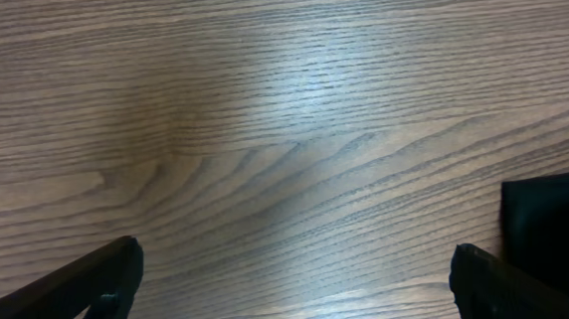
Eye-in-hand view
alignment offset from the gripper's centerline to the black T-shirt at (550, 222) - Right 8 in and down 4 in.
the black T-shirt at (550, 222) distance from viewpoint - 10 in.
